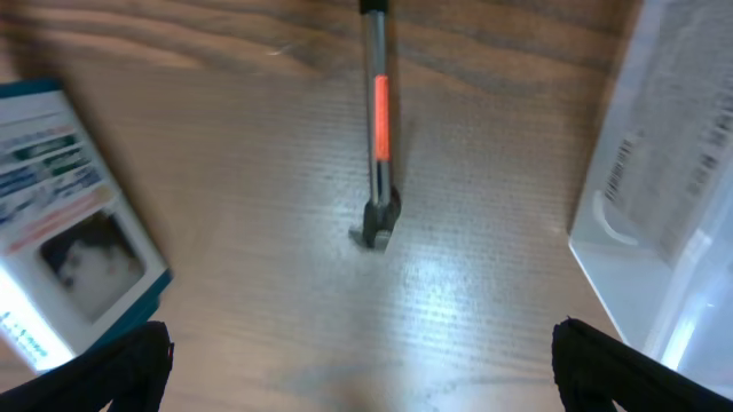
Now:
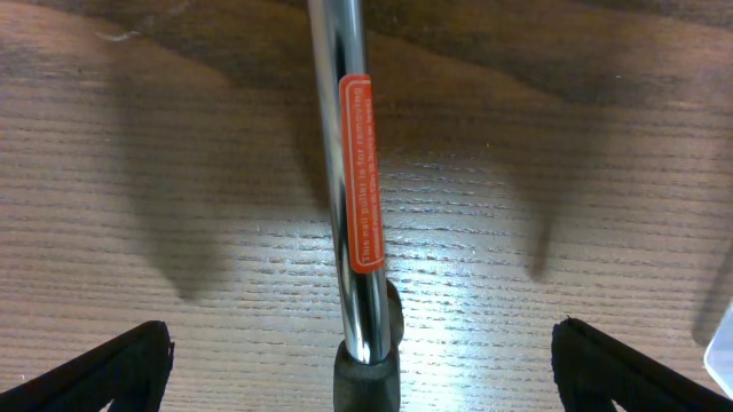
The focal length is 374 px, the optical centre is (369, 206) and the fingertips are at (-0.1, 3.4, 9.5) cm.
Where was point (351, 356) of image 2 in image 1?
[373, 201]
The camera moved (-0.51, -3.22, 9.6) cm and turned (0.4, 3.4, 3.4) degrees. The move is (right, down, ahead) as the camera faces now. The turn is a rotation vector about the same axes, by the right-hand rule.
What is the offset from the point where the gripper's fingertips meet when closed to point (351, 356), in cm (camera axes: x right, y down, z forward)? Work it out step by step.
In image 1: (373, 201)
Lens distortion: small
Corrected for the turn = (373, 201) rotated by (-0.4, -3.4, -3.4) degrees = (351, 204)
Disparity in y = 204 - 356 = -152 px
Pixels from centre = 204 - 206 = -2 px
Depth = (focal length * move down - pixels from centre * move ahead) / disparity = (374 * (-3.22) - (-2) * 9.6) / (-152) = (-1204.28 - (-19.2)) / (-152) = -1185.08 / (-152) = 7.8 cm
Right of the camera = (x - centre x) * depth / focal length = (351 - 369) * 7.8 / 374 = -0.4 cm
Down from the camera = (y - centre y) * depth / focal length = (356 - 206) * 7.8 / 374 = 3.1 cm
From the fingertips = (right, down, depth) - fingertips = (-0.4, 3.1, 7.8) - (-0.1, 3.4, 9.5) = (-0.3, -0.3, -1.7) cm
Would closing now pinch that exact spot? yes
